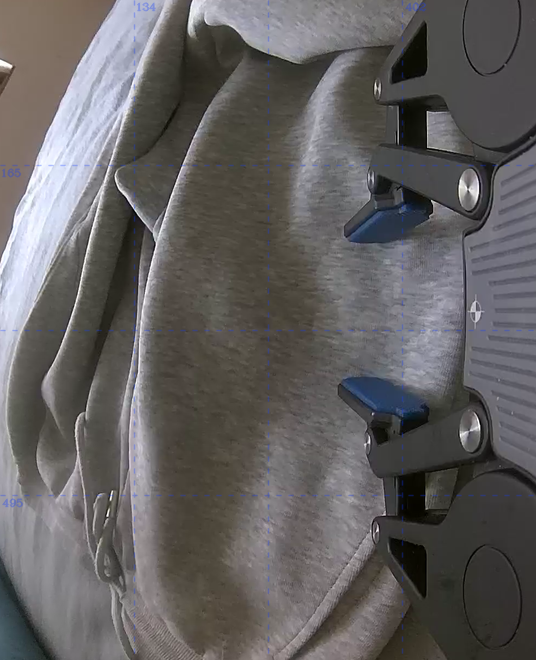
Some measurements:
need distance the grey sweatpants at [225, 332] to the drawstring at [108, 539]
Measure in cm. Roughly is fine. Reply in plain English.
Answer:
My estimate is 16 cm.
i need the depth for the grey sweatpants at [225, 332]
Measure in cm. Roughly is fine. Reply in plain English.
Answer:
Depth: 18 cm.
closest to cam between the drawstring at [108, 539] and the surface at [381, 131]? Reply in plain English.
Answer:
The surface at [381, 131], by the look of it.
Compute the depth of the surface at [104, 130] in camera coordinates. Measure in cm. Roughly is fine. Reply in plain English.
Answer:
It's roughly 42 cm from the lens.
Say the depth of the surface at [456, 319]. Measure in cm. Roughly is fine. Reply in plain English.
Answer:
I'd say 13 cm.
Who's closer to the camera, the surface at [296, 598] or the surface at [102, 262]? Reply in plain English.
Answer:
It's the surface at [296, 598].
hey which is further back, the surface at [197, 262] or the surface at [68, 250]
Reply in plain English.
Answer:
Farther: the surface at [68, 250]
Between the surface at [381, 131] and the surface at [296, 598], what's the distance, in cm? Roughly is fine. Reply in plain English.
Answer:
Roughly 20 cm.
